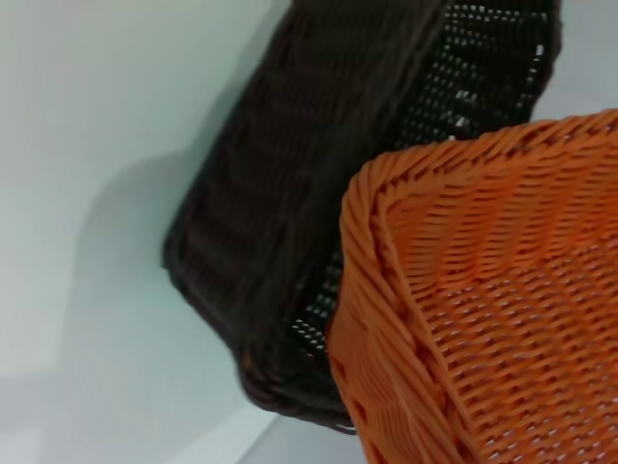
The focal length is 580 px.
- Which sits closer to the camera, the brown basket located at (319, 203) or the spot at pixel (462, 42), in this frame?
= brown basket located at (319, 203)
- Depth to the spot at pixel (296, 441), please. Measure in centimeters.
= 53.1
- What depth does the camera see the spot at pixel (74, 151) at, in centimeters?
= 23.8
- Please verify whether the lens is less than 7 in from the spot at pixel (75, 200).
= Nope.
